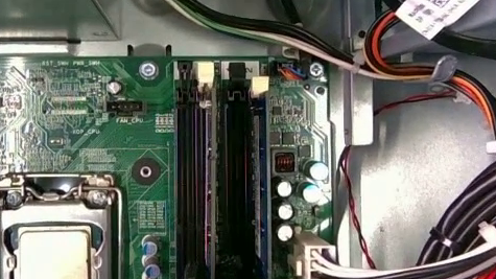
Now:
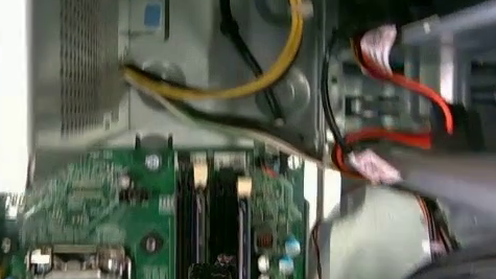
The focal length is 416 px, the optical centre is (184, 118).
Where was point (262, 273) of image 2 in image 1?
[284, 200]
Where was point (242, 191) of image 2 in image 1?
[258, 92]
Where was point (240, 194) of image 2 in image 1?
[255, 96]
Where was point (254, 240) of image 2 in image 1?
[272, 162]
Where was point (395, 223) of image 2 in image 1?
[436, 153]
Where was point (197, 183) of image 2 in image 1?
[202, 86]
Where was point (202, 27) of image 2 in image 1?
out of view
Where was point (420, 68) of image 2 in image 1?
out of view
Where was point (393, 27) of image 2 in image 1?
out of view
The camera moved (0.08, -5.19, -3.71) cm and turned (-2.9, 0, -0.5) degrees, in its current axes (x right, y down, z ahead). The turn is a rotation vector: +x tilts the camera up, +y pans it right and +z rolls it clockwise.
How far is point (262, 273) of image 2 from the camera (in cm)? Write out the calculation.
Match in image 1: (284, 200)
Lens distortion: small
With the camera's turn undone = (284, 200) rotated by (2.9, 0, 0.5) degrees = (283, 179)
Shift in y = 179 − 273 = -94 px
Pixels from centre = 179 − 118 = 61 px
Depth = (focal length × move down − pixels from centre × move ahead) ÷ shift = (416 × (-5.19) − 61 × (-3.71)) ÷ (-94) = (-2159.04 − (-226.31)) ÷ (-94) = -1932.73 ÷ (-94) = 20.6 cm
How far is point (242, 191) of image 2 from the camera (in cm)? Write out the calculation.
Match in image 1: (258, 92)
Lens distortion: small
With the camera's turn undone = (258, 92) rotated by (2.9, 0, 0.5) degrees = (259, 71)
Shift in y = 71 − 191 = -120 px
Pixels from centre = 71 − 118 = -47 px
Depth = (focal length × move down − pixels from centre × move ahead) ÷ shift = (416 × (-5.19) − (-47) × (-3.71)) ÷ (-120) = (-2159.04 − 174.37) ÷ (-120) = -2333.41 ÷ (-120) = 19.4 cm
